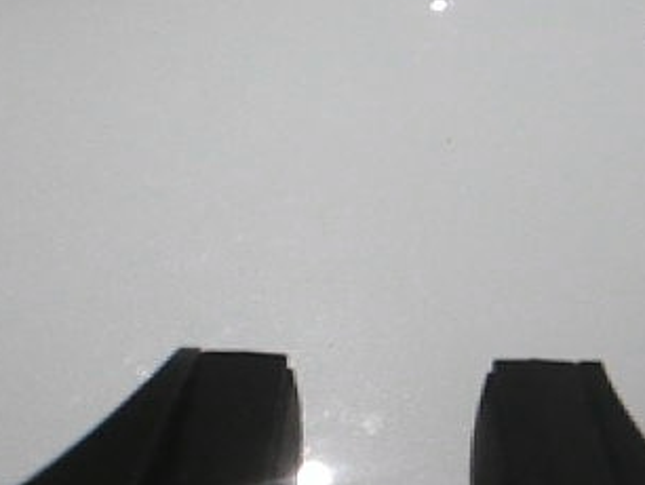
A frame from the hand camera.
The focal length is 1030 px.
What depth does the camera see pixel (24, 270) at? 0.615 m.
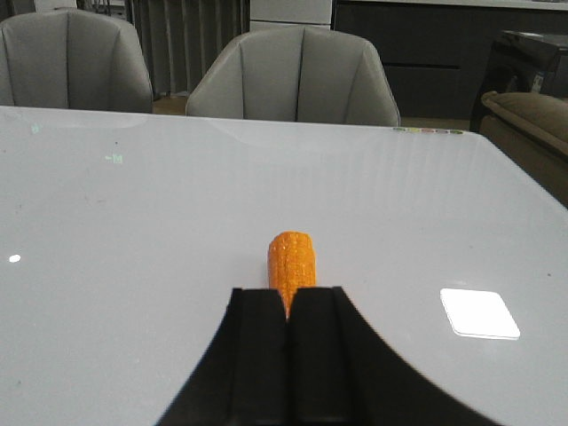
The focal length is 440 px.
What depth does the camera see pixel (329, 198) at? 0.586 m.
